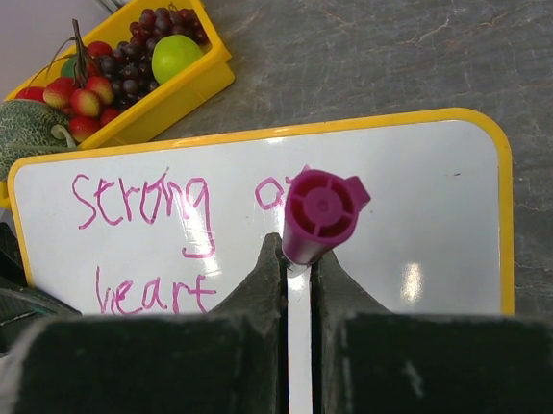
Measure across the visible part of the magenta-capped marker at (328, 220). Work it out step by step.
Actual size ≈ 1.3 cm
Edge pixels: (284, 213), (355, 225)
Apparent size = √((355 - 284)² + (225 - 213)²) = 72 px
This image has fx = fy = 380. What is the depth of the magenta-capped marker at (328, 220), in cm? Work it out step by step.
Depth = focal length × actual size / apparent size = 380 × 1.3 / 72 = 6.9 cm
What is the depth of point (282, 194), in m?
0.215
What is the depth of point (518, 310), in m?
0.285
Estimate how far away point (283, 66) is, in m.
0.491
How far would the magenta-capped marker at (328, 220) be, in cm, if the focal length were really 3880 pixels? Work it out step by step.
Depth = focal length × actual size / apparent size = 3880 × 1.3 / 72 = 70.1 cm
